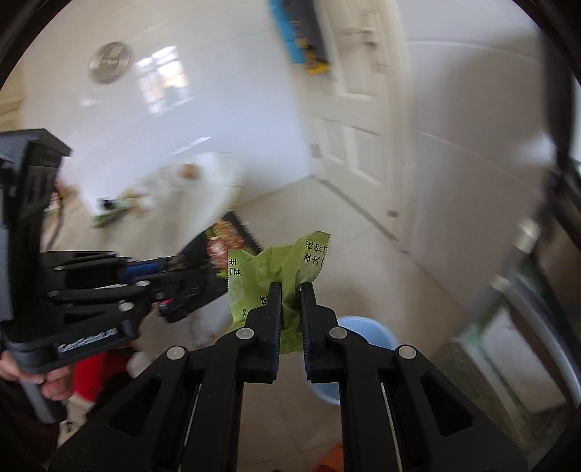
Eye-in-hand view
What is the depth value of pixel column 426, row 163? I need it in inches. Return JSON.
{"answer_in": 24.1}
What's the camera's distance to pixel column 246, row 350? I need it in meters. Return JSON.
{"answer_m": 0.070}
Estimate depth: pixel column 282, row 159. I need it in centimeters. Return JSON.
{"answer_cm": 157.7}
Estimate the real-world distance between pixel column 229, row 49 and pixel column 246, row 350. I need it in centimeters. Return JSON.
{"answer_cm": 154.8}
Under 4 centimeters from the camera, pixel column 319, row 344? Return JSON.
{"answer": false}
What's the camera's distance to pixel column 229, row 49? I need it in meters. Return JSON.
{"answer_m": 1.001}
